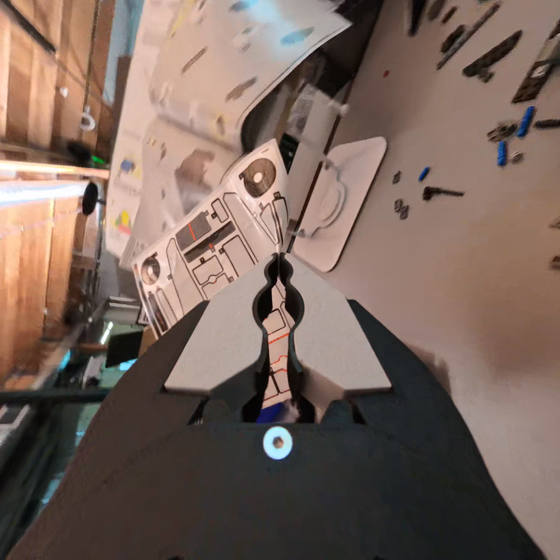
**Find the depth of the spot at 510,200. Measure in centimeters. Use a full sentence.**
The spot at 510,200 sits 20.7 cm from the camera.

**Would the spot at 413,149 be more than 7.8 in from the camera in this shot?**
Yes.

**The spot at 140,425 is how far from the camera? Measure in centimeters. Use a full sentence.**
From the lens, the spot at 140,425 is about 5.6 cm away.

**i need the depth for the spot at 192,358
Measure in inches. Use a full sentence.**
The spot at 192,358 sits 2.8 in from the camera.

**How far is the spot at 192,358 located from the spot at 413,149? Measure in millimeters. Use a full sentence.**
The real-world distance between the spot at 192,358 and the spot at 413,149 is approximately 367 mm.

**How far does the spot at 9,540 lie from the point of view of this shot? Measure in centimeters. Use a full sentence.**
The spot at 9,540 appears at a camera distance of 416.1 cm.

